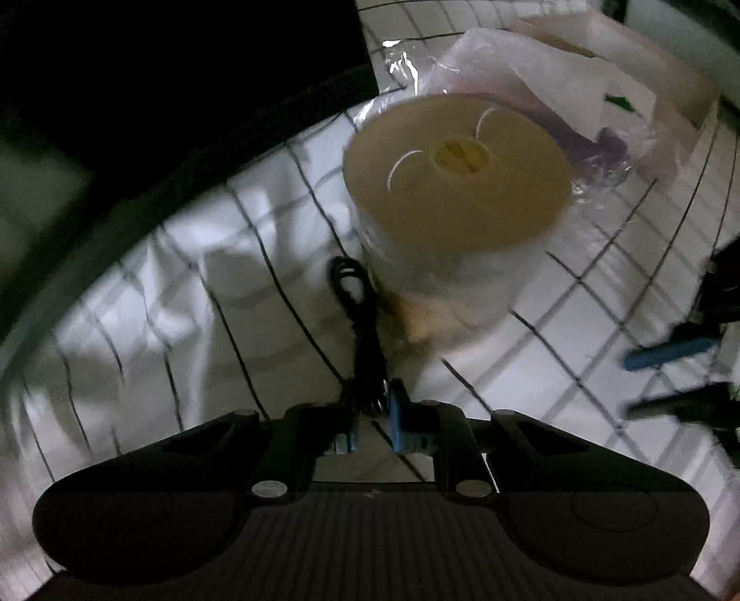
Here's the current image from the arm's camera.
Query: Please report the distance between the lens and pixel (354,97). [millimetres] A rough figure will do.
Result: 125
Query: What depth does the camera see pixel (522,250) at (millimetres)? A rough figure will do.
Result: 91
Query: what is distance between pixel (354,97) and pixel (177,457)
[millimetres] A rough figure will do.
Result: 142
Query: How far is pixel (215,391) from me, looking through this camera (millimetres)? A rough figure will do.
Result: 155
